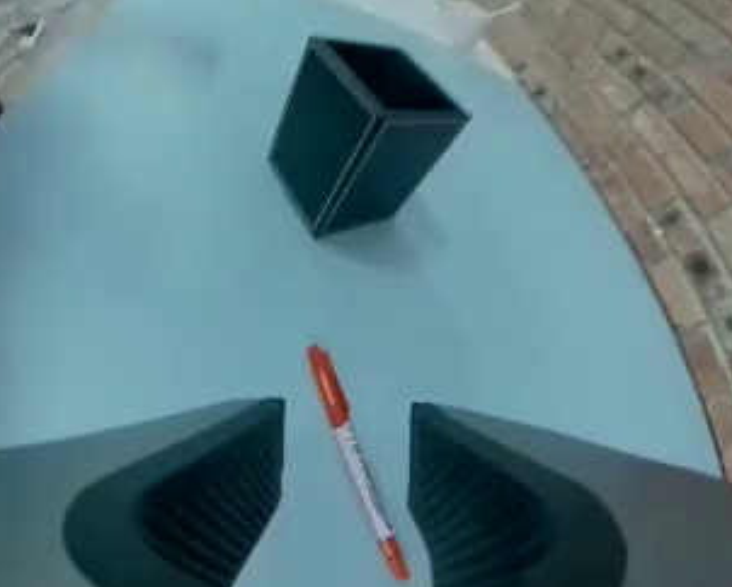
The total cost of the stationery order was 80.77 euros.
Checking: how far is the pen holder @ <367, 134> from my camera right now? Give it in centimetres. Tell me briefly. 18.3 cm from the camera.
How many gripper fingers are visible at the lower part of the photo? There are two gripper fingers visible.
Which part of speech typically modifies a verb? An adverb
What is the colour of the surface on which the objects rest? Light blue
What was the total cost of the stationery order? The total cost of the stationery order was 80.77 euros.
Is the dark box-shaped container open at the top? Yes, the container is open at the top.
